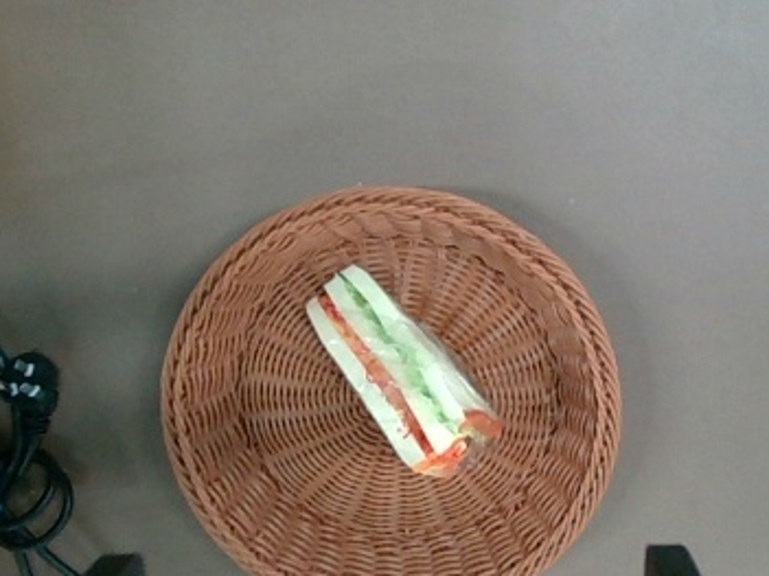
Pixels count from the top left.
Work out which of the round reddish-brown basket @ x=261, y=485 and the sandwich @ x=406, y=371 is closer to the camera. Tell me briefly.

Pretty sure it's the sandwich.

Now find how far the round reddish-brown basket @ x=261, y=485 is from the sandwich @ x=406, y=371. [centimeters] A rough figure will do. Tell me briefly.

The distance is about 17 centimeters.

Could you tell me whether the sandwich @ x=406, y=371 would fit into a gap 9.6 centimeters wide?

Yes

